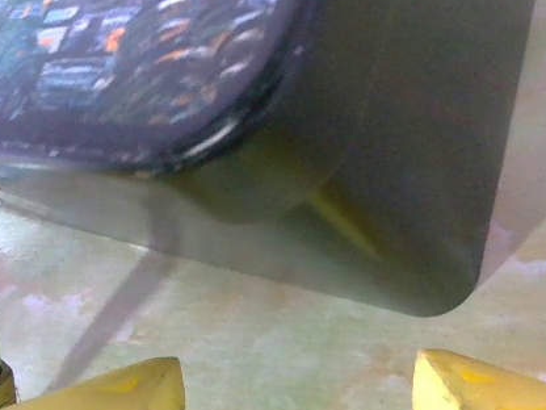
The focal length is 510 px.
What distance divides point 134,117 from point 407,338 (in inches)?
3.41

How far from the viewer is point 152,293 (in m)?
0.17

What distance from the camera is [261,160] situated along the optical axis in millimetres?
49

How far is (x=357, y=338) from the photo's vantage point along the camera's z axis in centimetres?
12.3

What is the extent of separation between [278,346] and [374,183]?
7.6 cm

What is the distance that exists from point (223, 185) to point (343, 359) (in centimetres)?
8.4

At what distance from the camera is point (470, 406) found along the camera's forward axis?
0.07m

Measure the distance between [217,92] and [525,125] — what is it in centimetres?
9.6

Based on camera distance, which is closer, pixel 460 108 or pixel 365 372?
pixel 460 108

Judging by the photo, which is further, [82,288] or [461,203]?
[82,288]

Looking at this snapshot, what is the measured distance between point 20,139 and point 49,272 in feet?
0.48

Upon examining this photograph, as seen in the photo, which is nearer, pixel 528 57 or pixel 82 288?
pixel 528 57

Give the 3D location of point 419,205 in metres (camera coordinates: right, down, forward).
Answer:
(0.024, 0.000, 0.082)

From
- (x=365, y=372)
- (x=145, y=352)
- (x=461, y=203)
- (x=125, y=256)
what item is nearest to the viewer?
(x=461, y=203)

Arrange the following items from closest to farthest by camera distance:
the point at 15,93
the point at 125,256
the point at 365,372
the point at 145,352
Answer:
the point at 15,93, the point at 365,372, the point at 145,352, the point at 125,256

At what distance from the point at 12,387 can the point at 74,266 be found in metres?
0.05

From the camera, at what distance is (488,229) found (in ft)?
0.38

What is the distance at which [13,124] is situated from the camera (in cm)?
6.9

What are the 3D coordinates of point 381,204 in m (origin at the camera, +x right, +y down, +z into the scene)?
(0.015, 0.000, 0.072)

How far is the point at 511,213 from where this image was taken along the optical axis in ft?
0.37

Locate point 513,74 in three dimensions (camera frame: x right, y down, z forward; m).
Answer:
(0.058, -0.031, 0.118)

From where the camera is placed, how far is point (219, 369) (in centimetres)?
14.1

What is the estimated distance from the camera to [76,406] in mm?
75
